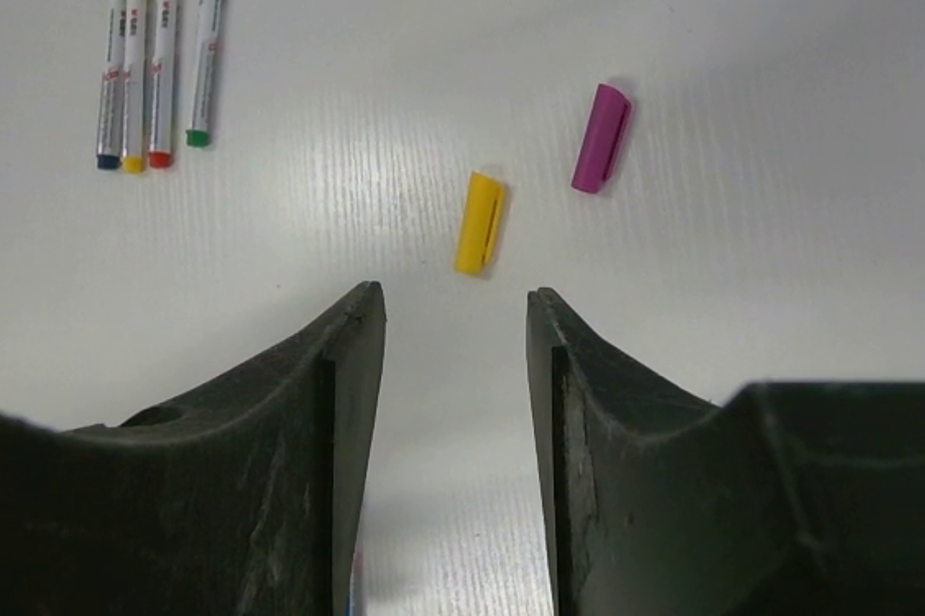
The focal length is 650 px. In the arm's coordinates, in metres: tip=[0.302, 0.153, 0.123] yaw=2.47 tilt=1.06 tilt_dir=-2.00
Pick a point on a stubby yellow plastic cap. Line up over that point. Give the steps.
Stubby yellow plastic cap: at (480, 224)
Going straight down, the gripper lands at: (588, 299)
Gap right in the image: about -0.042 m
Gap up in the image: about 0.030 m
Image right, in the arm's axes = (cos(yaw), sin(yaw)) = (cos(2.47), sin(2.47)) = (-0.783, 0.622)
Image up, in the arm's axes = (-sin(yaw), cos(yaw)) = (-0.622, -0.783)
Move = gap right * image right + gap up * image up = -0.042 * (-0.783, 0.622) + 0.030 * (-0.622, -0.783) = (0.014, -0.050) m
Goal = tip + move = (0.302, 0.153) + (0.014, -0.050) = (0.316, 0.103) m
Length of the move = sqrt(0.014^2 + (-0.050)^2) = 0.052 m
Lined up before moving (within 0.02 m)? 0.052 >= 0.02, so no
